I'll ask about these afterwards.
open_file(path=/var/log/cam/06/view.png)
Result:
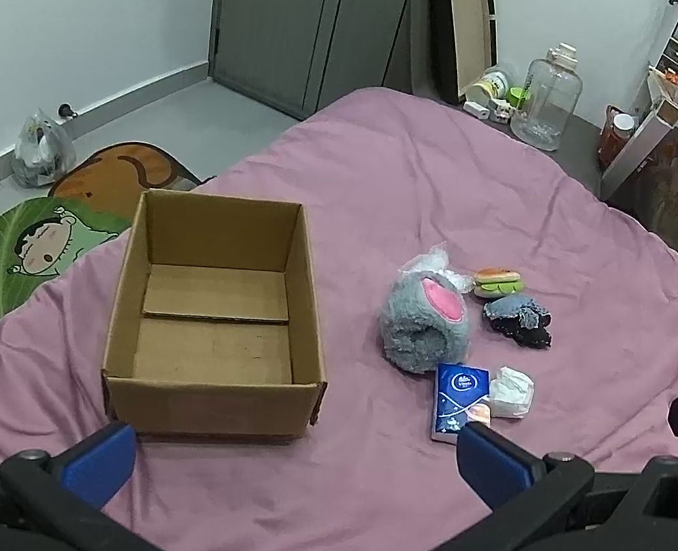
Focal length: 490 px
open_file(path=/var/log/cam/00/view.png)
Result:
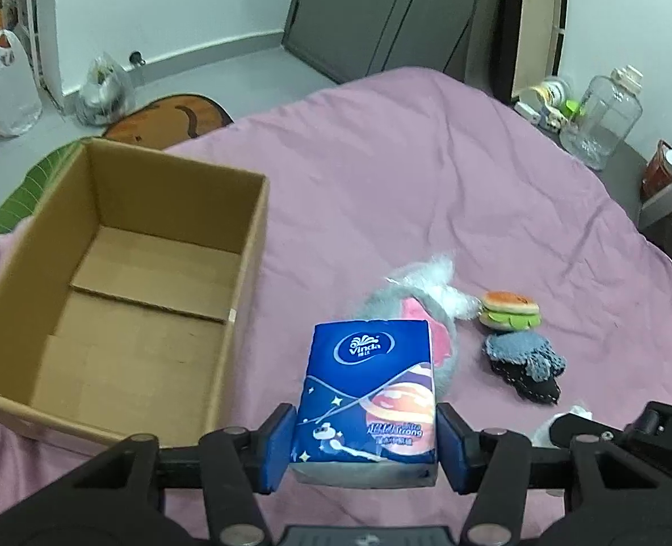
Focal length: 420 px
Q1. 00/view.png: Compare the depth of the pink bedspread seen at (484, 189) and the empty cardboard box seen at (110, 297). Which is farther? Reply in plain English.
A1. Seen from the camera, of the pink bedspread seen at (484, 189) and the empty cardboard box seen at (110, 297) the further one is the pink bedspread.

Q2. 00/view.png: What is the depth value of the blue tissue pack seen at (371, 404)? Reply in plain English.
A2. Seen from the camera, the blue tissue pack seen at (371, 404) lies at a depth of 13.4 cm.

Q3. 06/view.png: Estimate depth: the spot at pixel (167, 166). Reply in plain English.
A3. The image puts the spot at pixel (167, 166) at a depth of 128.4 cm.

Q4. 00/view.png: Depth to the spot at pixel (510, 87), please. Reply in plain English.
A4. The distance between the lens and the spot at pixel (510, 87) is 72.7 cm.

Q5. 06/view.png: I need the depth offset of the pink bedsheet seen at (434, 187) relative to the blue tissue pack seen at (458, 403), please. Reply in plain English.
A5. The additional distance from the camera to the pink bedsheet seen at (434, 187), beyond the blue tissue pack seen at (458, 403), is 24.8 cm.

